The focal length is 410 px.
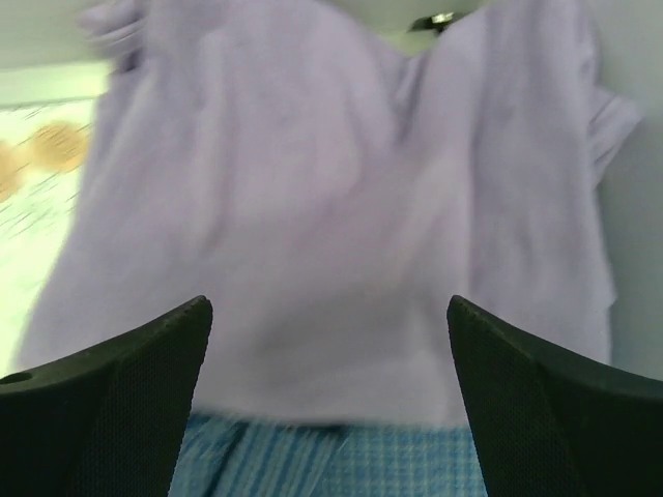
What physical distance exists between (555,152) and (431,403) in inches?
5.69

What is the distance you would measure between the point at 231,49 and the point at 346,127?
8.0 cm

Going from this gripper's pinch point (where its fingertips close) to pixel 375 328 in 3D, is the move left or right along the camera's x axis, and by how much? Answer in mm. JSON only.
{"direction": "right", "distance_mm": 23}

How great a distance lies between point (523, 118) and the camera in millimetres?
222

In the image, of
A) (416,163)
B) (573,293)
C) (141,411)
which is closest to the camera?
(141,411)

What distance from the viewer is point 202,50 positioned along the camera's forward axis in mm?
228

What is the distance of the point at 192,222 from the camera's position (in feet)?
0.747

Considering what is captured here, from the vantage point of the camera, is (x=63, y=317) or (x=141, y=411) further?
(x=63, y=317)

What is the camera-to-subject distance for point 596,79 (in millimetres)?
191

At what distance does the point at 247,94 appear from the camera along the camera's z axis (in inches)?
9.42

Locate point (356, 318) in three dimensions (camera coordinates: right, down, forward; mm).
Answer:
(13, 33, 207)

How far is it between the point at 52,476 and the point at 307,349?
0.140 m

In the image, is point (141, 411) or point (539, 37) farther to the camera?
point (539, 37)

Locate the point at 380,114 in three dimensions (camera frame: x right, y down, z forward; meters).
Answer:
(0.031, -0.088, 0.256)

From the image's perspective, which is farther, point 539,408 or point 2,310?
point 2,310

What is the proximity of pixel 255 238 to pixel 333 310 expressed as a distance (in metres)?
0.064

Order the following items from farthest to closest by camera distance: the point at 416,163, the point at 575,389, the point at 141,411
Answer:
the point at 416,163 → the point at 141,411 → the point at 575,389

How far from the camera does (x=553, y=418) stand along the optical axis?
0.077 m

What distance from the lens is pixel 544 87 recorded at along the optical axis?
218 millimetres

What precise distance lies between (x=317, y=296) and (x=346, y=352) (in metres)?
0.032

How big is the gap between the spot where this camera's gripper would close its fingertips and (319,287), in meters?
0.067

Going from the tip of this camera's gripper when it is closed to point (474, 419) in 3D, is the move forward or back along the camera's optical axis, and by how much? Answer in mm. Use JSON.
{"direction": "back", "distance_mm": 30}

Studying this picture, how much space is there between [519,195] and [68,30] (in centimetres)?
23.5

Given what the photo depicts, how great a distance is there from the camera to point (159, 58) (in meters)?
0.224

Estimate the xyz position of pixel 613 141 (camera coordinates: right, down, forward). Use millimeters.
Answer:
(132, -52, 188)

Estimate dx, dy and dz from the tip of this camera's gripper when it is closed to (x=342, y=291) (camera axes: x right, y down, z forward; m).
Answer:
(0.007, 0.001, 0.064)

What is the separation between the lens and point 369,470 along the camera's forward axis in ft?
0.697
